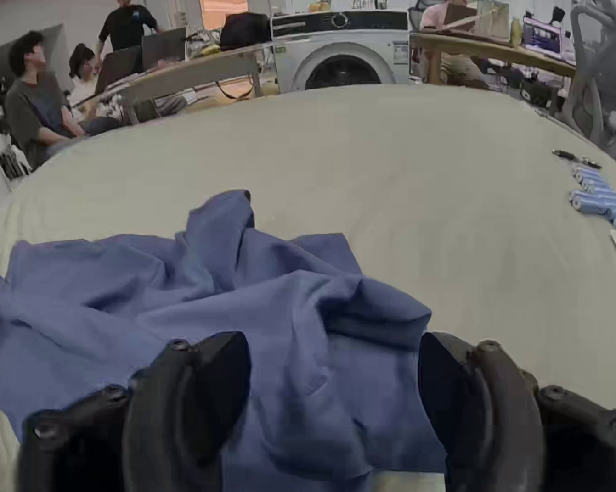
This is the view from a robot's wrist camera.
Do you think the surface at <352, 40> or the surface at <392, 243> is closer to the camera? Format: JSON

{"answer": "surface at <392, 243>"}

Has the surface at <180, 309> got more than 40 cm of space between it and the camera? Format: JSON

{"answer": false}

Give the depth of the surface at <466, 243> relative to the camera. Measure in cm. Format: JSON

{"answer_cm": 20.7}

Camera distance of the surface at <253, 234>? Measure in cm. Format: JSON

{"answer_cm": 19.7}

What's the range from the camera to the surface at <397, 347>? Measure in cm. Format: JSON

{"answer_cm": 14.7}

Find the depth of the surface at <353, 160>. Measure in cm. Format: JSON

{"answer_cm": 33.8}

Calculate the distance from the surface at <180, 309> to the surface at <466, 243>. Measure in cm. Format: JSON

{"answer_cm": 24.0}

